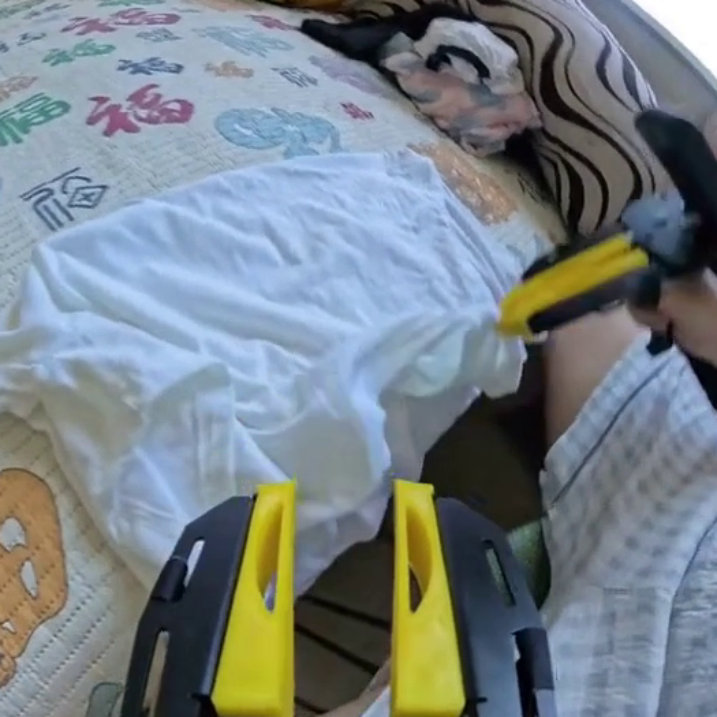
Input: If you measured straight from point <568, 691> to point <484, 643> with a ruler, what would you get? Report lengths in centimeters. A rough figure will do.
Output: 22 centimeters
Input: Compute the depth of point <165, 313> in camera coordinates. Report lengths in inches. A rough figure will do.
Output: 12 inches
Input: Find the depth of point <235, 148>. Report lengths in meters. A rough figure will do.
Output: 0.44 meters
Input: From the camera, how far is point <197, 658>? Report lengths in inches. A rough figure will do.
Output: 2 inches
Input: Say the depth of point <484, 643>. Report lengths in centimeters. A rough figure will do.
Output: 6 centimeters
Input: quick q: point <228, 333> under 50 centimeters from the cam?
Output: Yes
